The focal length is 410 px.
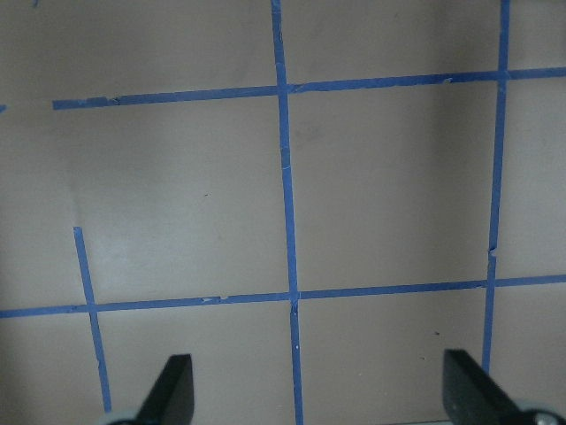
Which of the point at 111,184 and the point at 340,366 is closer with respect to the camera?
the point at 111,184

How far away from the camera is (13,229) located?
0.478 meters

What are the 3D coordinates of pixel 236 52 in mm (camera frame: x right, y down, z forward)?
(-51, -169, 435)

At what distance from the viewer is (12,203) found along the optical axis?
471mm

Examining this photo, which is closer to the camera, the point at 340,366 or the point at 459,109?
the point at 459,109

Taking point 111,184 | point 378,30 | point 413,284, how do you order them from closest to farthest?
point 378,30, point 111,184, point 413,284

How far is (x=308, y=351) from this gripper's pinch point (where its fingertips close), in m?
0.376

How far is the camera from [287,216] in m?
0.477

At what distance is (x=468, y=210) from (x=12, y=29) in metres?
0.535

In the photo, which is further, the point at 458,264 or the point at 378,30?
the point at 458,264

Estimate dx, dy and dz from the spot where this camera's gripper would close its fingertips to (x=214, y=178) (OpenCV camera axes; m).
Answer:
(-0.091, -0.096, 0.306)

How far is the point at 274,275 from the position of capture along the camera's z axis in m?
0.493

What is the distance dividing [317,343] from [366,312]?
0.240 feet

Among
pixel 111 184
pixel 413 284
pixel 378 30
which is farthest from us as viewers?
pixel 413 284

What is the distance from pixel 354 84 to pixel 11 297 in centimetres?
47.6

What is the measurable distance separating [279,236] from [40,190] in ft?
0.914

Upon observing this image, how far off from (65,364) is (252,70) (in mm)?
429

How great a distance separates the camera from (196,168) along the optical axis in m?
0.463

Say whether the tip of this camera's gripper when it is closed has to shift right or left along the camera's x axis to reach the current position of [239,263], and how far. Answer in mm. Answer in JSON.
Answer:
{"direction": "left", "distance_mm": 66}

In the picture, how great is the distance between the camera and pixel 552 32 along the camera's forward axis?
43.1 cm

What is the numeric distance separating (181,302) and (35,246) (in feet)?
0.598

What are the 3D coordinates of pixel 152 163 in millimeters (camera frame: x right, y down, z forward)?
(-148, -55, 461)

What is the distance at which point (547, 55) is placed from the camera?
436 millimetres

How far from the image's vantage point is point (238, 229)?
480mm

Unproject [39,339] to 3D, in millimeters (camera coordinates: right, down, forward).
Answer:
(-306, 158, 510)

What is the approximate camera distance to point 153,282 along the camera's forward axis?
1.621ft

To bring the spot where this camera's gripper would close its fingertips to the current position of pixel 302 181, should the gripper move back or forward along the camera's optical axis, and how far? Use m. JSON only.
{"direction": "forward", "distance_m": 0.307}
